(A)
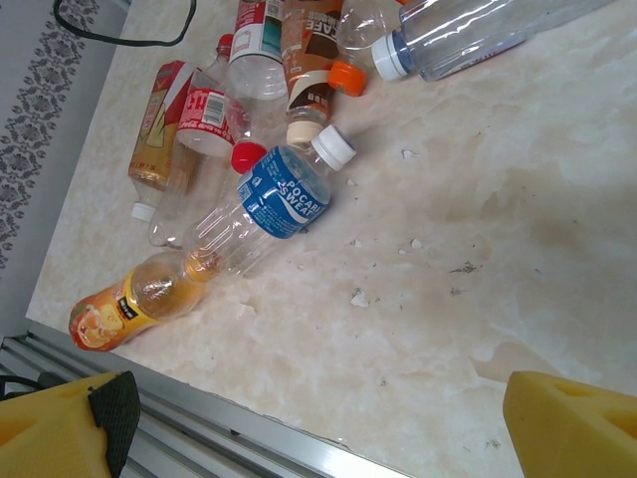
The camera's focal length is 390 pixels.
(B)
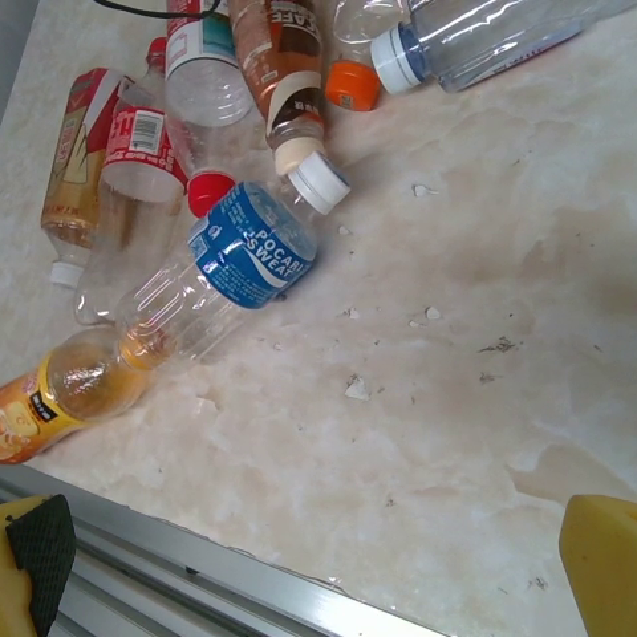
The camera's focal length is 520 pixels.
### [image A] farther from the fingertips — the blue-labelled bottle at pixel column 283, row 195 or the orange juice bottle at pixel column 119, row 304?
the orange juice bottle

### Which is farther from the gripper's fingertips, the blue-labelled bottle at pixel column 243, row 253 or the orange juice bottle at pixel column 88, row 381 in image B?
the orange juice bottle

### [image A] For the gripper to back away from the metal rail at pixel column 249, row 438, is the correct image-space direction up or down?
up

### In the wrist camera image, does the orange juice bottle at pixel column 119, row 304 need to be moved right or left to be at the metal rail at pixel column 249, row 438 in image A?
right

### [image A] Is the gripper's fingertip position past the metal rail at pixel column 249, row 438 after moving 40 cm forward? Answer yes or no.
yes

